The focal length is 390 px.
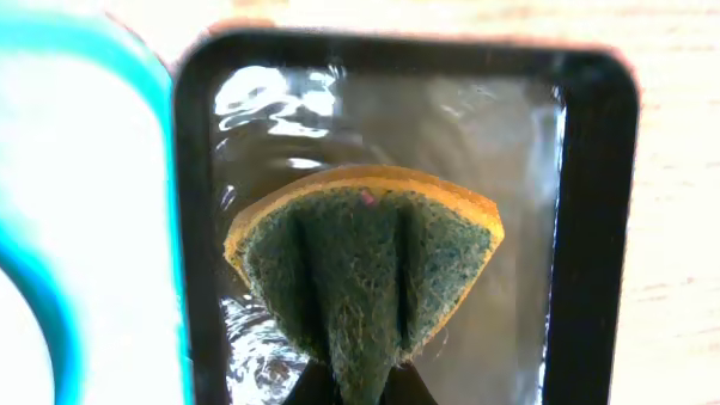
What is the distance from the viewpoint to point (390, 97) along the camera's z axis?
18.0 centimetres

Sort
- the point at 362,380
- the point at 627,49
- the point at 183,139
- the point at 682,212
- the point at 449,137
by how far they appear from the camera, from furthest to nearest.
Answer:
the point at 682,212 > the point at 627,49 > the point at 449,137 > the point at 183,139 > the point at 362,380

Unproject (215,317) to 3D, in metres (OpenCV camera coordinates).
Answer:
(-0.063, 0.050, 0.169)

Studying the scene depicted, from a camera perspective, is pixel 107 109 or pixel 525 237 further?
pixel 525 237

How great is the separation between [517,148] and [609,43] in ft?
0.267

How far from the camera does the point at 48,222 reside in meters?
0.156

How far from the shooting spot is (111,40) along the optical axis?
0.152 meters

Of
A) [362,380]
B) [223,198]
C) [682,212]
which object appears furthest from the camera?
[682,212]

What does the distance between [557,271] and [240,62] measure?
186 millimetres

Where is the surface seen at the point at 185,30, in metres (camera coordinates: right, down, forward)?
(-0.073, -0.072, 0.161)

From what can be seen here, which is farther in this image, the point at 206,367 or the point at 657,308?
the point at 657,308

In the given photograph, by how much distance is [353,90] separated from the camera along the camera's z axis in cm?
17.5

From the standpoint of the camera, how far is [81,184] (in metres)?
0.157

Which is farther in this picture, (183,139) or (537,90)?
(537,90)

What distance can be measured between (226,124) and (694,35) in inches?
10.26

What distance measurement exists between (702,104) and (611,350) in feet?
0.528

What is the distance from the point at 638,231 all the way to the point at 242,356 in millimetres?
232

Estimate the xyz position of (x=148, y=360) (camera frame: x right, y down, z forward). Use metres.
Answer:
(-0.094, 0.071, 0.172)

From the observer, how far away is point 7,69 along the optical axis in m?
0.146

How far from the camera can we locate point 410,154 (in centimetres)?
18.5

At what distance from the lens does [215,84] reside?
0.520 ft

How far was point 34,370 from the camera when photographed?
0.162 meters

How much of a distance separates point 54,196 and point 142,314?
0.061m
